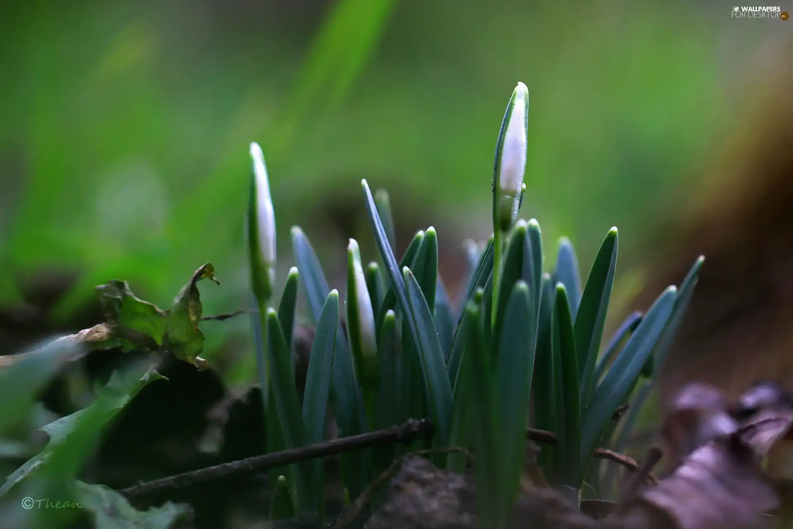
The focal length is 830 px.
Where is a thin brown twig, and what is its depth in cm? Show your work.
Location: (286, 457)
Opposite edges: (122, 492), (431, 426)
Apparent span = sqrt((431 - 122)^2 + (492 - 426)^2) = 316 px
Actual span ≈ 5.5 cm
Depth = focal length * actual span / apparent span = 830 * 5.5 / 316 = 14.4 cm
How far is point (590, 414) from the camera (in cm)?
16.1
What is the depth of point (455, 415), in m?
0.150
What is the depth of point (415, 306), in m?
0.153
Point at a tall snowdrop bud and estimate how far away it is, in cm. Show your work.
Location: (261, 227)
Opposite edges: (257, 144), (264, 301)
Apparent span = sqrt((264 - 257)^2 + (301 - 144)^2) = 157 px
Actual span ≈ 3.1 cm
Depth = focal length * actual span / apparent span = 830 * 3.1 / 157 = 16.4 cm
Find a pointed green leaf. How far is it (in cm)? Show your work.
Location: (418, 327)
Opposite edges: (363, 180), (446, 444)
Apparent span = sqrt((446 - 363)^2 + (444 - 180)^2) = 277 px
Actual span ≈ 5.1 cm
Depth = focal length * actual span / apparent span = 830 * 5.1 / 277 = 15.3 cm
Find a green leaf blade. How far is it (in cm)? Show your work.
Location: (594, 313)
Opposite edges: (582, 405), (612, 227)
Apparent span = sqrt((612 - 582)^2 + (405 - 227)^2) = 181 px
Actual span ≈ 3.6 cm
Depth = focal length * actual span / apparent span = 830 * 3.6 / 181 = 16.5 cm
